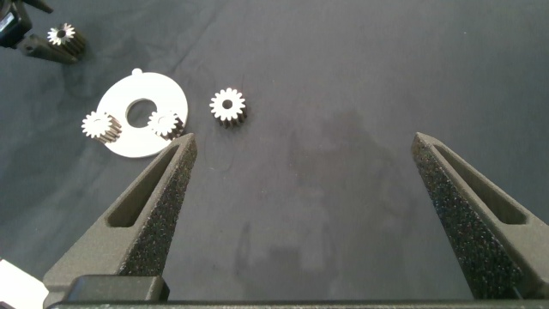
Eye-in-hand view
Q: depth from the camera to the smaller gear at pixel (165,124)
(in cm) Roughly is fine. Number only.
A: 38
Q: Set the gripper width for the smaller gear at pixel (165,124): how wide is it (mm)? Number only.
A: 46
